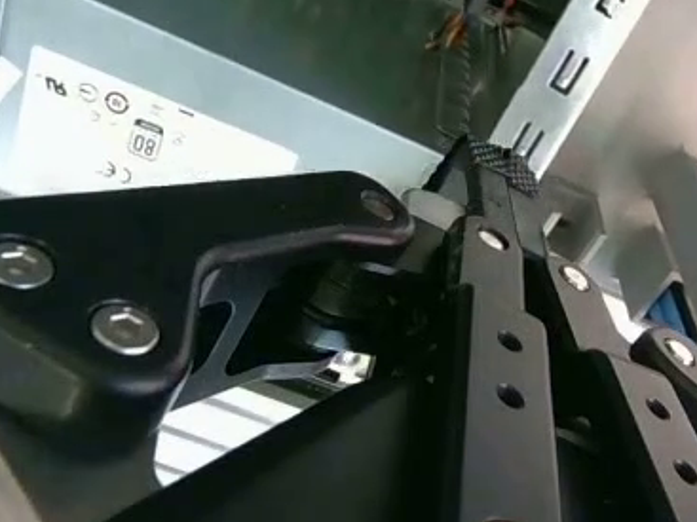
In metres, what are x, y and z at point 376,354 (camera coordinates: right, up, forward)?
(0.005, -0.014, 0.117)

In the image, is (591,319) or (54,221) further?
(591,319)

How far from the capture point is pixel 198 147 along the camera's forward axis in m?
0.224

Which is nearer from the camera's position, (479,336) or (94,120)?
(479,336)

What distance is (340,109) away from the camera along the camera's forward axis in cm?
21.2

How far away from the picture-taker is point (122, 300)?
0.262ft

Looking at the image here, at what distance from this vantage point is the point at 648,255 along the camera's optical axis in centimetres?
38.2

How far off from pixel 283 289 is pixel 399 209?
0.023 m

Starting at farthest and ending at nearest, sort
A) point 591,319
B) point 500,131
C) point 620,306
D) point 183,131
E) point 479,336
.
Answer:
point 620,306 → point 183,131 → point 500,131 → point 591,319 → point 479,336

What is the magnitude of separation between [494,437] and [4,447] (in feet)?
0.154

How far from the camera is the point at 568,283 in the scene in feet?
0.408

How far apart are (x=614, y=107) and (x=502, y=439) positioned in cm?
31.3

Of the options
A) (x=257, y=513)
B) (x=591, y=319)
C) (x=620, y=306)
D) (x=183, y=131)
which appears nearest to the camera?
(x=257, y=513)

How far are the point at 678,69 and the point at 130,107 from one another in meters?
0.253

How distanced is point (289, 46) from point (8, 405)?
17.4 cm

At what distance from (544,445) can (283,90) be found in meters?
0.152

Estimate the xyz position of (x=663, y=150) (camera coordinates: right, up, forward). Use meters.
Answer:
(0.158, 0.055, 0.362)

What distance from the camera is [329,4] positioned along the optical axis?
0.270 meters

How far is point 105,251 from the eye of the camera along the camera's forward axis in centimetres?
8.5

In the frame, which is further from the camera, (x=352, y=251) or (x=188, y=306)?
(x=352, y=251)

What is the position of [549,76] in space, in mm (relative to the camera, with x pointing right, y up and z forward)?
(50, 46, 182)

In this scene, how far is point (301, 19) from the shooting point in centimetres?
24.8

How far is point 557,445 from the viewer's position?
9.4cm
